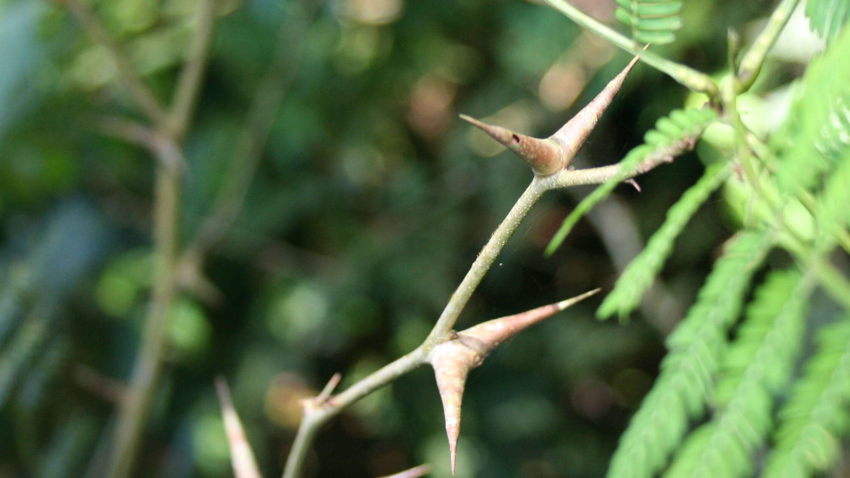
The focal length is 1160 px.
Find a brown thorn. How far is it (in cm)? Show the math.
Pixel: (473, 356)
Edges: (442, 404), (591, 289)
Size in the image = √((591 - 442)² + (404 - 289)²) = 188 px
Physical size ≈ 2.4 cm
Distance = focal length · physical size / size in the image = 1160 · 2.4 / 188 = 14.8 cm
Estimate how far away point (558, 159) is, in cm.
14.4
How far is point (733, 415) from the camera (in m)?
0.149
